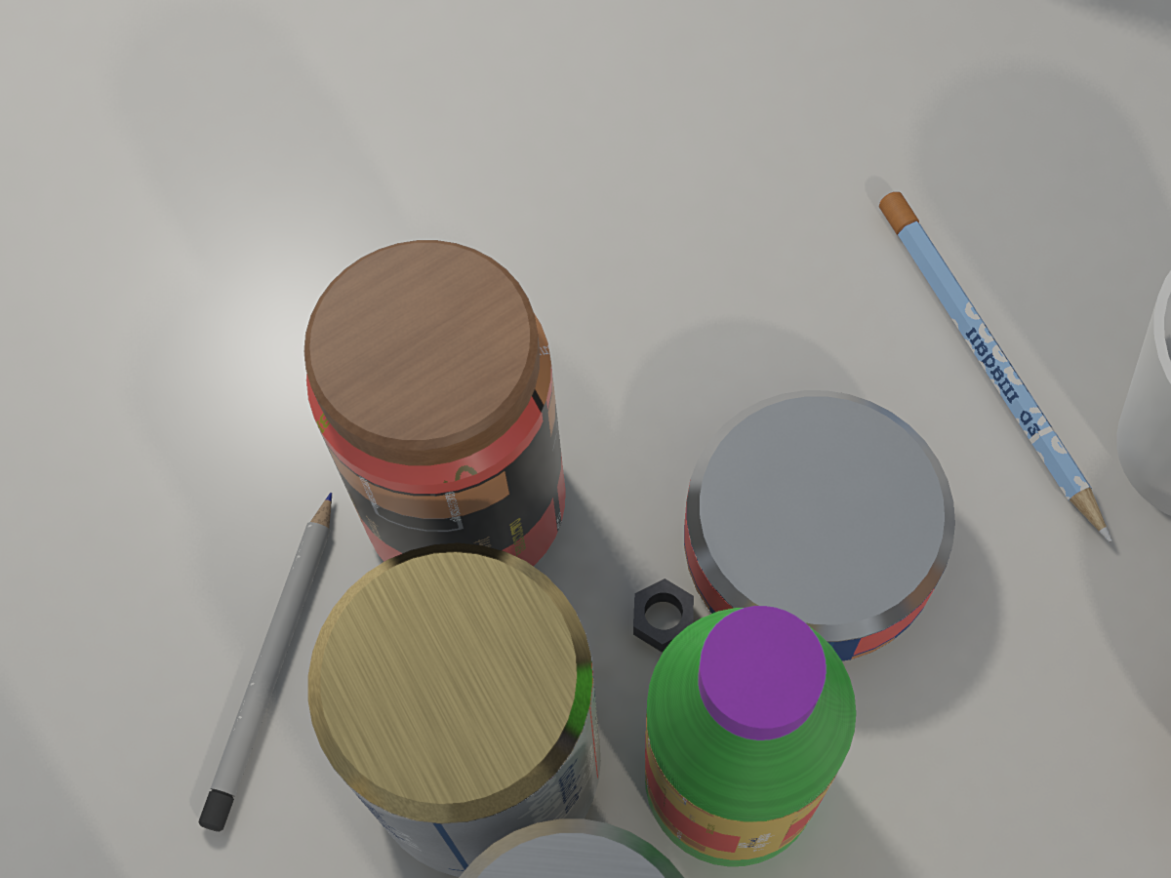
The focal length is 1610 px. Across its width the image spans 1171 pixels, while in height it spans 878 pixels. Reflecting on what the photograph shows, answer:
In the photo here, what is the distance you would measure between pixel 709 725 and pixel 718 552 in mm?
111

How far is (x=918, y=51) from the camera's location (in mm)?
615

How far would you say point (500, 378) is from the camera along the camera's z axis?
427 millimetres

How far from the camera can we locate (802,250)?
0.583 m

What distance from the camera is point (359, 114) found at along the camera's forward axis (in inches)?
24.06

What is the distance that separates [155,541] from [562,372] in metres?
0.151

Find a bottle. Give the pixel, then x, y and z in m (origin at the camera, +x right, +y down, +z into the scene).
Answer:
(745,734), at (0.038, 0.071, 0.386)

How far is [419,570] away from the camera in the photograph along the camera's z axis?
0.423 m

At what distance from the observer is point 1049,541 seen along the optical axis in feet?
1.761

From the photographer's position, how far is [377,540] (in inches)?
20.06

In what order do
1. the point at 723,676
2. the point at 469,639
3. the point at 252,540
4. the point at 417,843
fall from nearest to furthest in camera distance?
the point at 723,676
the point at 469,639
the point at 417,843
the point at 252,540

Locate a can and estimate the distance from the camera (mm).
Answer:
[821, 517], 505 mm

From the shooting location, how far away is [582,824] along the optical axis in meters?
0.387

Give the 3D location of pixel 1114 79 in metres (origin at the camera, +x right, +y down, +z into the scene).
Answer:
(0.200, -0.136, 0.607)

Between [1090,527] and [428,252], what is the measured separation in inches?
9.71

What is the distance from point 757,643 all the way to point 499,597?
73mm

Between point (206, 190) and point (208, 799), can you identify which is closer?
point (208, 799)

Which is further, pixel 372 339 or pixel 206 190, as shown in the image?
pixel 206 190

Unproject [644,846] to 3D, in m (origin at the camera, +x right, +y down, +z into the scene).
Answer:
(0.014, 0.097, 0.385)
